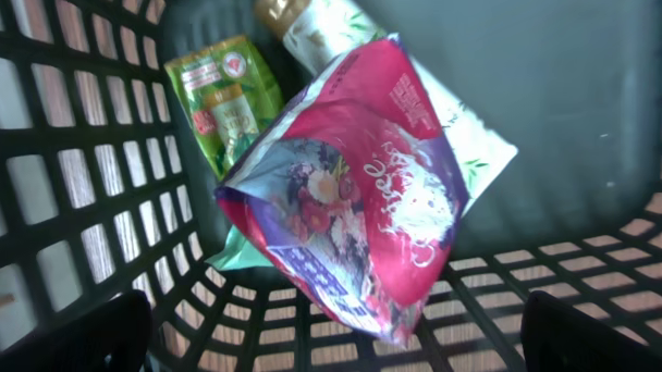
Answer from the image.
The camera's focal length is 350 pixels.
distance to point 488,183 minus distance to point 105,64: 3.4 in
distance to point 206,310 minus distance to point 86,352: 6.3 in
distance to point 559,280 minus distance to point 77,14: 2.7 in
